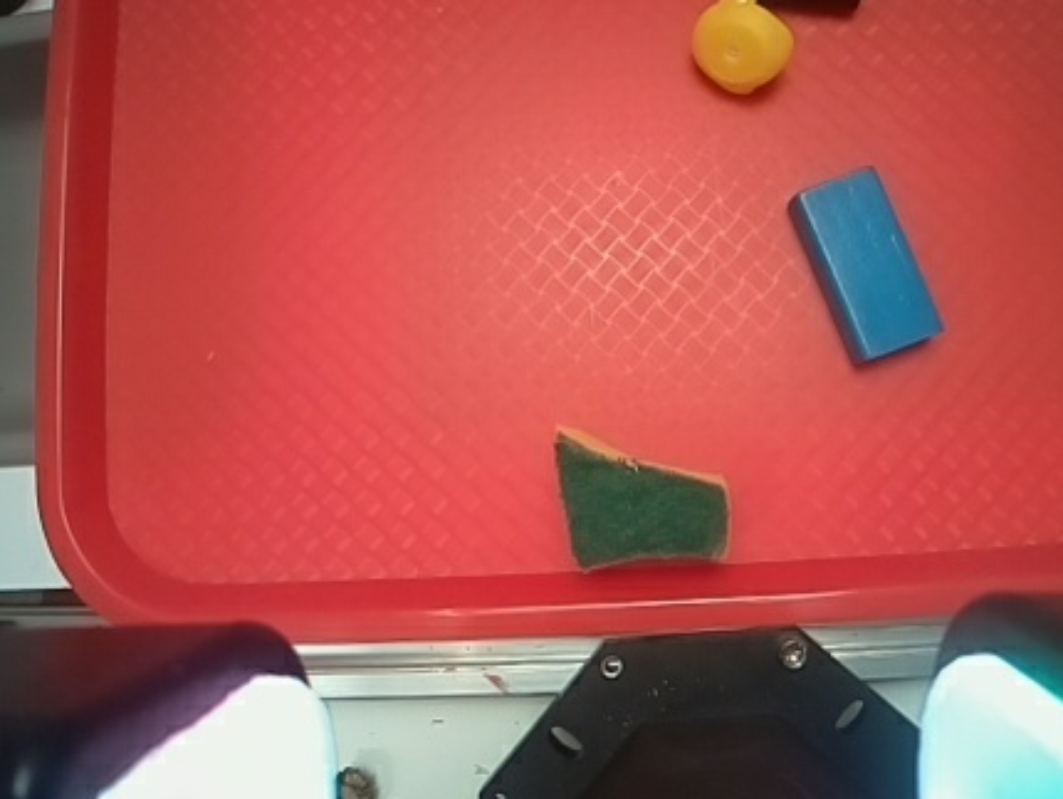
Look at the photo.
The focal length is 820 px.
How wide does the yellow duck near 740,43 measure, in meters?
0.030 m
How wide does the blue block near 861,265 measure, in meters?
0.032 m
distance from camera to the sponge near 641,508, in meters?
0.263 m
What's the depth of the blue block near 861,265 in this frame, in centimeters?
27.0 cm
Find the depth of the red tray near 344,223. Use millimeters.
298 mm
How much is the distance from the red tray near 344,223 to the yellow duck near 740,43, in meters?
0.154 m
